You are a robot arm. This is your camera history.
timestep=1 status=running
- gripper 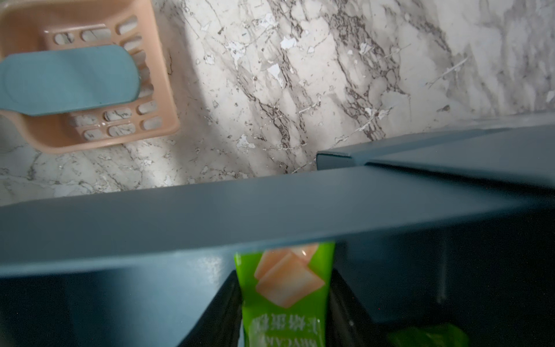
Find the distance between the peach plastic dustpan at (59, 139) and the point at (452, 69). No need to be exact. 32 cm.
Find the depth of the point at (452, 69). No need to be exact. 18 cm.
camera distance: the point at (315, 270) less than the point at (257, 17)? Yes.
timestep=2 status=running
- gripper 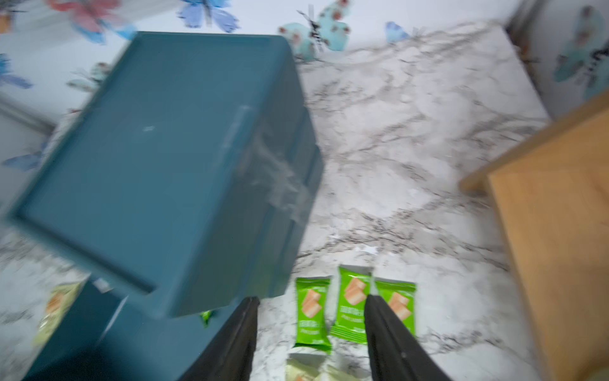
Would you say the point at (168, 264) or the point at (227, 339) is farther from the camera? The point at (168, 264).
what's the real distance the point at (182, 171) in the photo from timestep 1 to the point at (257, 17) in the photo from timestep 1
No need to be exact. 13 cm.
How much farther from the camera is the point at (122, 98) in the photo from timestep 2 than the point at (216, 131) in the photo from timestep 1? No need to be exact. 4 cm.
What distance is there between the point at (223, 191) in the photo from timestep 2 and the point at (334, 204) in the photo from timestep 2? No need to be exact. 24 cm.
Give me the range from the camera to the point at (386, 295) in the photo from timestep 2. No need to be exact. 28 cm.
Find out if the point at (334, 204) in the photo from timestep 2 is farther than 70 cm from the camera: No.
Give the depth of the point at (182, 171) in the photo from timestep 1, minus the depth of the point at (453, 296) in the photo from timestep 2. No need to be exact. -12 cm.
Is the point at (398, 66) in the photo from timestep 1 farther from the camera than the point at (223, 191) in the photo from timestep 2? Yes.
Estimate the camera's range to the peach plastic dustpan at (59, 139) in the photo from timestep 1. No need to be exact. 13 cm.
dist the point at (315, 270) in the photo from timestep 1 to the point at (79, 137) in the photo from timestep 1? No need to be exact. 19 cm.
